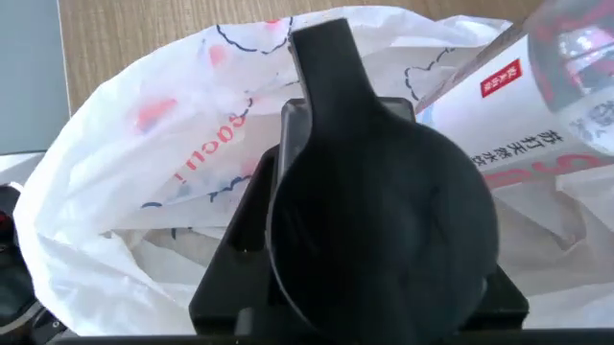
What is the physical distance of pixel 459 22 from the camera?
18.5cm

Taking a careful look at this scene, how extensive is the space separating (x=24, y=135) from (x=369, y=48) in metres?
0.219

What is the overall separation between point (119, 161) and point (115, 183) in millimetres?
15

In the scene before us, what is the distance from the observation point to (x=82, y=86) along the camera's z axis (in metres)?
0.194

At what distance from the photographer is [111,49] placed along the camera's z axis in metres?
0.201

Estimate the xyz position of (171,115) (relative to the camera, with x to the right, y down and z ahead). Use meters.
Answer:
(-0.068, -0.028, 0.156)

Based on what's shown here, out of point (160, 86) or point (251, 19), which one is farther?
point (251, 19)

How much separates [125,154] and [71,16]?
0.413ft

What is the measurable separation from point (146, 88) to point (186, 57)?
26 millimetres

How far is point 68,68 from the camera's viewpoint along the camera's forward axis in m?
0.196

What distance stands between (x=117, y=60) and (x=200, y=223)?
11.8 cm

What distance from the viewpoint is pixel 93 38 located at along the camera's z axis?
0.201 metres

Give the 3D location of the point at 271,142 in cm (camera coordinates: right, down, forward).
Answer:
(-2.3, -2.0, 21.6)

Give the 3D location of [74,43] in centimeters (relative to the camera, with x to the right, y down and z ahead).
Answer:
(-14.9, -8.2, 19.9)

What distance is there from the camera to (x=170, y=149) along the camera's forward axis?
0.168 meters

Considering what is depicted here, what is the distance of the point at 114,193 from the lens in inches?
6.35

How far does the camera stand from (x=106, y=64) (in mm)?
198

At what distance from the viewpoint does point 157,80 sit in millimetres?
147

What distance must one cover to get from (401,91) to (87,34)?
0.210 metres

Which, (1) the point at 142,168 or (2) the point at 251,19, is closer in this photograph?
(1) the point at 142,168
